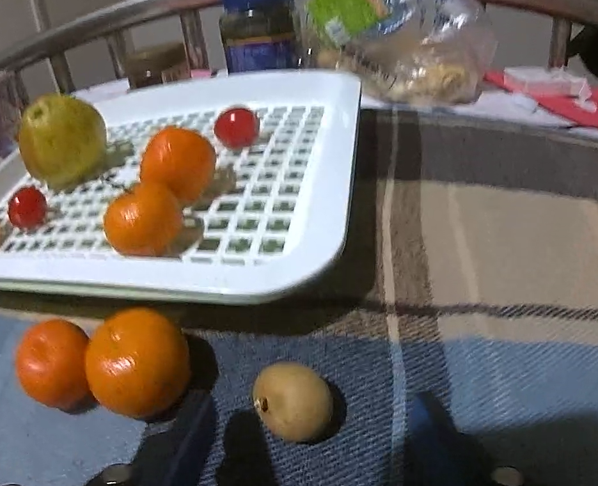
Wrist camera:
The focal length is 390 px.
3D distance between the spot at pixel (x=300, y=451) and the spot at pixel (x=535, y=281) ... 13.0 cm
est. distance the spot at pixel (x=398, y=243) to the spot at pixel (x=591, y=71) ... 60.0 cm
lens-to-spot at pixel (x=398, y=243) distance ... 19.0 cm
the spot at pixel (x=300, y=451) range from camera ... 11.7 cm
